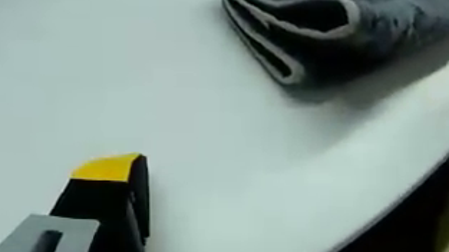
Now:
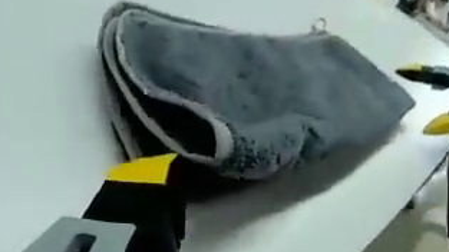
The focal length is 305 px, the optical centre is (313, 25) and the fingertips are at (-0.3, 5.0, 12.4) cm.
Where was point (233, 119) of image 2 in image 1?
out of view
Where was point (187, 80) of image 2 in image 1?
out of view
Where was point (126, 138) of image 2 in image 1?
[269, 44]
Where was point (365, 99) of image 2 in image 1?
out of view
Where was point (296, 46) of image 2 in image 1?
out of view
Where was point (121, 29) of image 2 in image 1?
out of view
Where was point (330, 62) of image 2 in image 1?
out of view
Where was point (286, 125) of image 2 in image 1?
[396, 3]
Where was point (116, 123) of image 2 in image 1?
[256, 37]
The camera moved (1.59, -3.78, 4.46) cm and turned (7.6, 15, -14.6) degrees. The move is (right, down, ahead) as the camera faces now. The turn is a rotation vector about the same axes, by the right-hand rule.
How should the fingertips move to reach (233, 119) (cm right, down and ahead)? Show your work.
Match in image 1: out of view, so can't triangulate
Depth by eye ≈ 19.5 cm
Right of the camera ≈ -5.5 cm
Down from the camera ≈ 6.4 cm
From the fingertips = (right, down, depth) - fingertips = (-5.5, 6.4, 19.5) - (-0.3, 5.0, 12.4) = (-5.2, 1.4, 7.1) cm
Would the fingertips close on that exact spot? no
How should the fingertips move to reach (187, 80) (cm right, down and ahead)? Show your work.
Match in image 1: out of view, so can't triangulate
Depth by eye ≈ 20.0 cm
Right of the camera ≈ -8.9 cm
Down from the camera ≈ 3.9 cm
From the fingertips = (right, down, depth) - fingertips = (-8.9, 3.9, 20.0) - (-0.3, 5.0, 12.4) = (-8.6, -1.1, 7.6) cm
Would the fingertips close on that exact spot? no
